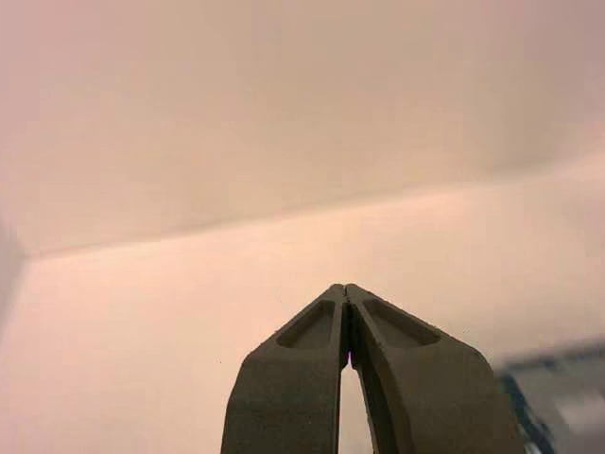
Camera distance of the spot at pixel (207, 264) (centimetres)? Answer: Close to 62.5cm.
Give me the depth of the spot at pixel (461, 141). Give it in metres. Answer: Around 0.634m.
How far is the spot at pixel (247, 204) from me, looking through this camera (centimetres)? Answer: I'd estimate 64.2cm.
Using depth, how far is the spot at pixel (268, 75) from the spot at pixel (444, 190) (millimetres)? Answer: Straight line: 360mm.
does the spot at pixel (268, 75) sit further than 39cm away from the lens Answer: Yes
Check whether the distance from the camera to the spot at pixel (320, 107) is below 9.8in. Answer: No
